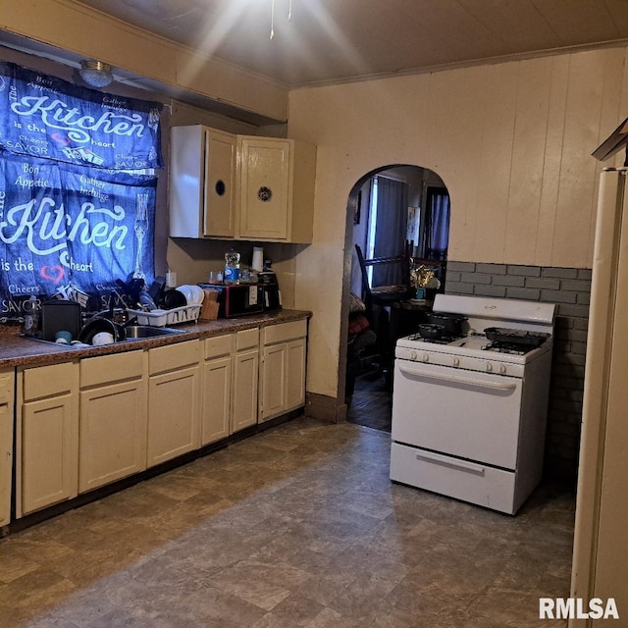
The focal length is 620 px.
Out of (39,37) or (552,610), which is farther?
(39,37)

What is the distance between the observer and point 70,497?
118 inches

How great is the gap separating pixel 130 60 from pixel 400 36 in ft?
4.99

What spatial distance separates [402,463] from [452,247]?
145 cm

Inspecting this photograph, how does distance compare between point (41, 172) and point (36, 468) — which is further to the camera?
point (41, 172)

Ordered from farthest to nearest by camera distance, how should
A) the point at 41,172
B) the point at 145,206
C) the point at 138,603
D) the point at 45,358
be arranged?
the point at 145,206 → the point at 41,172 → the point at 45,358 → the point at 138,603

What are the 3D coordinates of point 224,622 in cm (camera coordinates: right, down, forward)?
(-33, 113, 226)

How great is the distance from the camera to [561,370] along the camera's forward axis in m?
3.73

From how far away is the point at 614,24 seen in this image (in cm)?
315

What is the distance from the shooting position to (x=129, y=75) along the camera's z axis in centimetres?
358

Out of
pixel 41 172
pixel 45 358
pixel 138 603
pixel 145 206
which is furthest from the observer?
pixel 145 206

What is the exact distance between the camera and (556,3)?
9.55ft

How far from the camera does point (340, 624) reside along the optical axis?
2.28 m

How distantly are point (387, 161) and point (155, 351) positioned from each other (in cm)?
211

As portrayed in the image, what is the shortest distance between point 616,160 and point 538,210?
0.50 metres

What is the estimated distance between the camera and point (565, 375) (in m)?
3.72

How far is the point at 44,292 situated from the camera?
349 cm

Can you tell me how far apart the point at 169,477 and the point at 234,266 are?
1685 millimetres

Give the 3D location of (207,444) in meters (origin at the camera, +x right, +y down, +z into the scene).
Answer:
(-0.67, 0.82, 3.84)

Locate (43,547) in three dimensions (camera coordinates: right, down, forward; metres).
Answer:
(-1.19, 1.02, 2.71)

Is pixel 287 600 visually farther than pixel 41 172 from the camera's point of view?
No

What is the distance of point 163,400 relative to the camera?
3459mm

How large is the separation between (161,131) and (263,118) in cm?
87
